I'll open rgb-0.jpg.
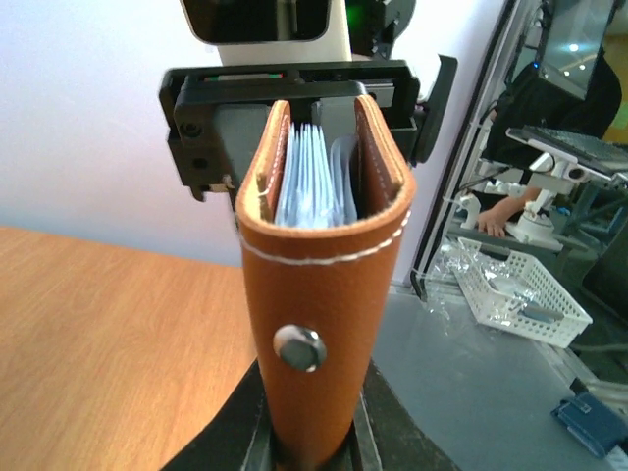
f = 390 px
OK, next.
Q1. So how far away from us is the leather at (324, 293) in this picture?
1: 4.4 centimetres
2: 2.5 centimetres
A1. 1

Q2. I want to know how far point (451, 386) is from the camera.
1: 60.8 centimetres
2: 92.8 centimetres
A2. 1

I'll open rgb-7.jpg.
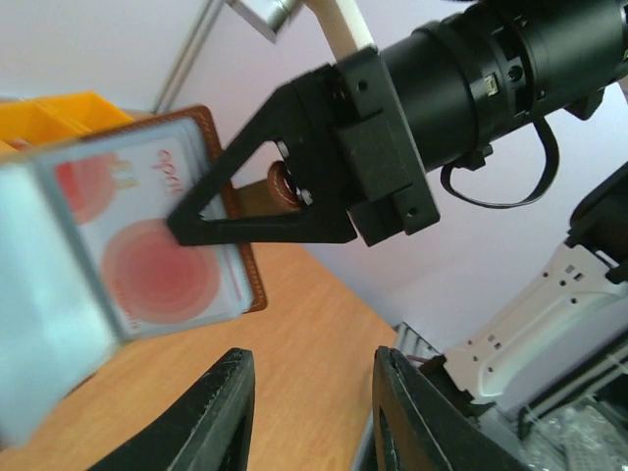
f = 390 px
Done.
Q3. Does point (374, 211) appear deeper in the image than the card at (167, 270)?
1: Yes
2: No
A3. 2

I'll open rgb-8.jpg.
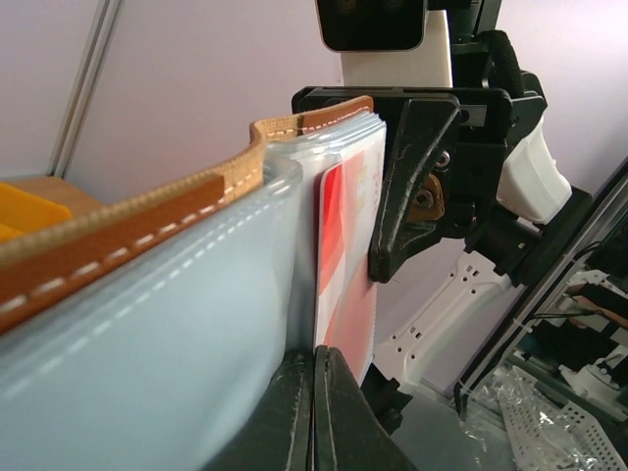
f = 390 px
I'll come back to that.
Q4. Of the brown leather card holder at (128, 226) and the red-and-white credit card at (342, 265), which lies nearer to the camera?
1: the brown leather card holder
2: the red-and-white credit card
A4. 1

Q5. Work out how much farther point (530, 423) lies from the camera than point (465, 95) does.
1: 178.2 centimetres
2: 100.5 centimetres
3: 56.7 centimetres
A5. 3

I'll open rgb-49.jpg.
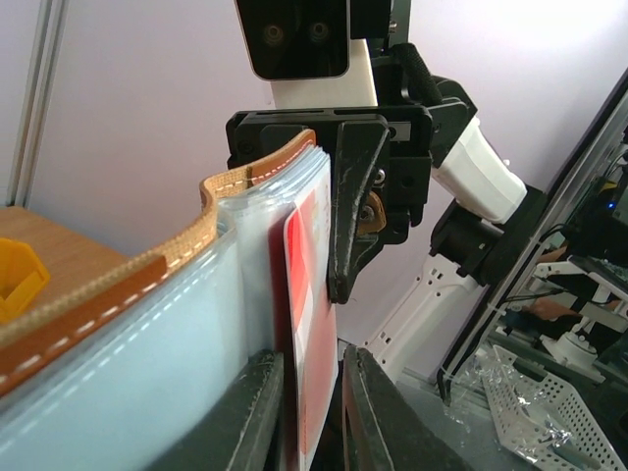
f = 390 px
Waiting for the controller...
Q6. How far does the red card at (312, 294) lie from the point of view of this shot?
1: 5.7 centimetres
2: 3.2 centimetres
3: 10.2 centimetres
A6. 3

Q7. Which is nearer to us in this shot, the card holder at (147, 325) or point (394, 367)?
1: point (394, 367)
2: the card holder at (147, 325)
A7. 2

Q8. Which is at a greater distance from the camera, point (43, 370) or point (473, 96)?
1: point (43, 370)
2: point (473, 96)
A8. 2

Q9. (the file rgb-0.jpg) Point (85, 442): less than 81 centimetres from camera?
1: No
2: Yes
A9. 2

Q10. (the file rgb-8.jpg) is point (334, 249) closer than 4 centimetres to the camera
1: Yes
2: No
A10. 2

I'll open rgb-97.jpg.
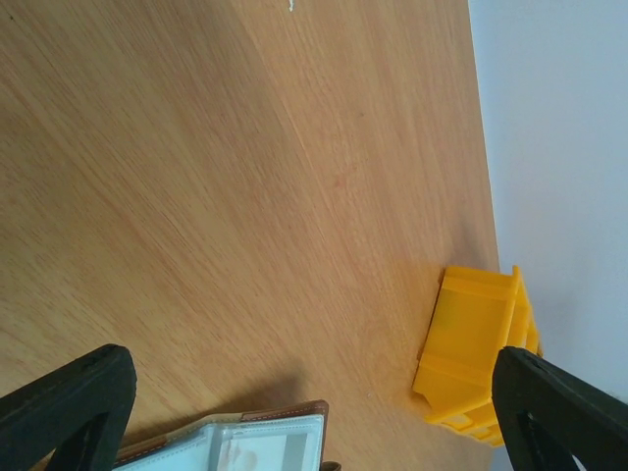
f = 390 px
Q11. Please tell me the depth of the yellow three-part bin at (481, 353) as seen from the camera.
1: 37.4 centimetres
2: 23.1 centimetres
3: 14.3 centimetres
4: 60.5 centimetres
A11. 1

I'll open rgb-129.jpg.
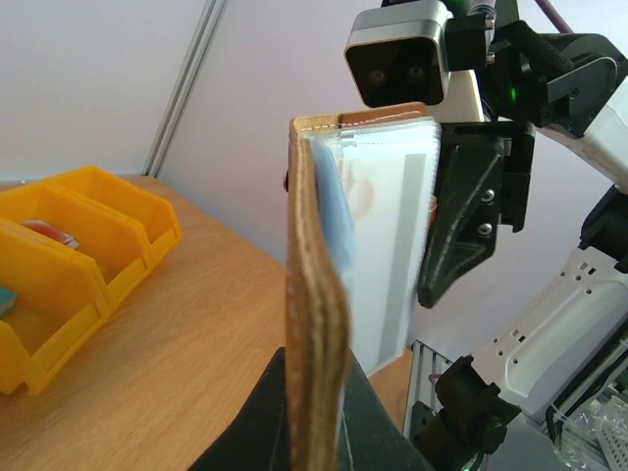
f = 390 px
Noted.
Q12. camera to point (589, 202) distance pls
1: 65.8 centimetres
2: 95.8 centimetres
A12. 1

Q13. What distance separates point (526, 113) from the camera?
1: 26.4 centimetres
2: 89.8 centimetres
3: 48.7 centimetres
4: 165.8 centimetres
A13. 1

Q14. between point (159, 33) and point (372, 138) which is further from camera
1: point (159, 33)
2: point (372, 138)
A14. 1

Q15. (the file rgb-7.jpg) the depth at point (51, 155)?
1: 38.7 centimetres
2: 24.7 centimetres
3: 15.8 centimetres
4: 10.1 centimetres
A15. 3

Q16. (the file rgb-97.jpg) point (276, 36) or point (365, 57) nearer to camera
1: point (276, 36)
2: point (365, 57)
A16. 1

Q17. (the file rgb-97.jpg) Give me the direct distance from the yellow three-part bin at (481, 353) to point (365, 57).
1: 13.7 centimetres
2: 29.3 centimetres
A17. 2

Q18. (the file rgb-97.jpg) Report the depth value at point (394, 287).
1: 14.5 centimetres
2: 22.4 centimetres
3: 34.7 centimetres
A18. 3

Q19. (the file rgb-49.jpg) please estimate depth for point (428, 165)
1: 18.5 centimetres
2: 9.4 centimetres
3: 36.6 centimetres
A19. 1

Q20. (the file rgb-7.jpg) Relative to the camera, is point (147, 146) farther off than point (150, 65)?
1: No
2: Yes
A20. 1

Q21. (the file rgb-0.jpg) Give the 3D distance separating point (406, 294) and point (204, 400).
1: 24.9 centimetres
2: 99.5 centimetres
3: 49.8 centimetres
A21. 3

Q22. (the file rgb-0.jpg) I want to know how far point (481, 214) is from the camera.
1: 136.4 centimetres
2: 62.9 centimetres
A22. 1

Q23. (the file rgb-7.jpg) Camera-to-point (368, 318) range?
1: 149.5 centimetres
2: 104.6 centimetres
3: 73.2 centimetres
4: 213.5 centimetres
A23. 3

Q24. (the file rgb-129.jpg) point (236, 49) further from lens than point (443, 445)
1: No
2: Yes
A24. 2

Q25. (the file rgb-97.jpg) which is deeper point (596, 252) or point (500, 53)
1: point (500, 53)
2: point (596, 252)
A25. 2

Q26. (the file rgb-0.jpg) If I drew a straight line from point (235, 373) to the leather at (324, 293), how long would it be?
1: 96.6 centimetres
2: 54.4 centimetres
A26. 2

